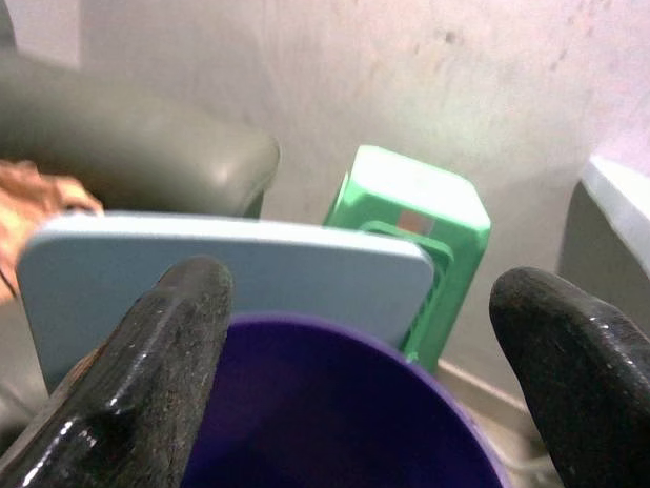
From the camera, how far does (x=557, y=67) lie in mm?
828

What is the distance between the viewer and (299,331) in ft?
1.180

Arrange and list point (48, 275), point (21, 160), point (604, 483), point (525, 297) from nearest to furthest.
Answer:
point (604, 483)
point (525, 297)
point (48, 275)
point (21, 160)

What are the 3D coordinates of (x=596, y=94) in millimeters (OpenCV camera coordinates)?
(537, -296, 824)

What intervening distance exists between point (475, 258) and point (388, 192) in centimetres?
18.9

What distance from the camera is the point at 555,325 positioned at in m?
0.074

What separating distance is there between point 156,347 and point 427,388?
31.7 centimetres

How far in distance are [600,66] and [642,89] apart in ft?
0.297

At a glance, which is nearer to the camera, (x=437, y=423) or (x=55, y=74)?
(x=437, y=423)

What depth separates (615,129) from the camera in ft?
2.729

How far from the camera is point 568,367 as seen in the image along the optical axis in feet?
0.231

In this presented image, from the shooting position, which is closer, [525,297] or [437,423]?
[525,297]

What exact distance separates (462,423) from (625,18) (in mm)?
853

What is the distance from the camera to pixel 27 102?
2.635 ft

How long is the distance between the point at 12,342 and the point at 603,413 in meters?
0.516

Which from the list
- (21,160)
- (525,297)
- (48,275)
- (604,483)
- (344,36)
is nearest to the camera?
(604,483)

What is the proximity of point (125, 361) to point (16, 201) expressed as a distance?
2.260 feet

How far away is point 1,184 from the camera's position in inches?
24.66

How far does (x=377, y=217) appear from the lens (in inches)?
27.49

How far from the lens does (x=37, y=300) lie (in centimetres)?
31.0

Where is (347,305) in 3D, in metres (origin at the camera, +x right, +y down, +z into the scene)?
(0.022, 0.062, 0.423)

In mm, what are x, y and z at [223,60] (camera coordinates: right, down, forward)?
(-247, -446, 1031)
